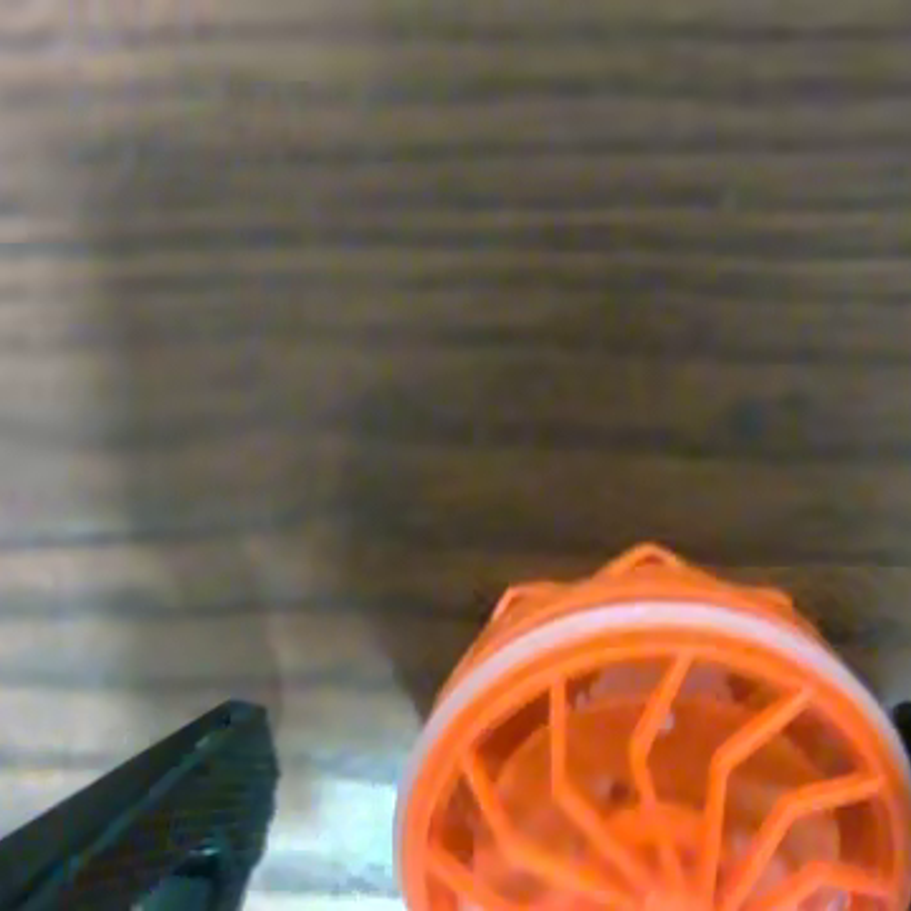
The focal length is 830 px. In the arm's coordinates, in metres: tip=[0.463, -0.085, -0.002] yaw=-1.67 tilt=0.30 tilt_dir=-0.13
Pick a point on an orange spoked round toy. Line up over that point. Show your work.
Orange spoked round toy: pixel (661, 775)
Where the gripper would land: (551, 747)
Error right in the image ≈ 0.010 m
Error up in the image ≈ 0.006 m (measured in the arm's xy plane; from this camera angle, the point appears below the landing spot)
Image right, in the arm's axes = (cos(yaw), sin(yaw)) = (cos(-1.67), sin(-1.67)) = (-0.099, -0.995)
Image up, in the arm's axes = (-sin(yaw), cos(yaw)) = (0.995, -0.099)
Move = error right × image right + error up × image up = 0.010 × (-0.099, -0.995) + 0.006 × (0.995, -0.099) = (0.005, -0.011) m
Target = tip + move = (0.463, -0.085) + (0.005, -0.011) = (0.468, -0.096) m
Length of the move = √(0.005² + (-0.011)²) = 0.012 m
Lined up to begin with (within 0.02 m)? 0.012 < 0.02, so yes
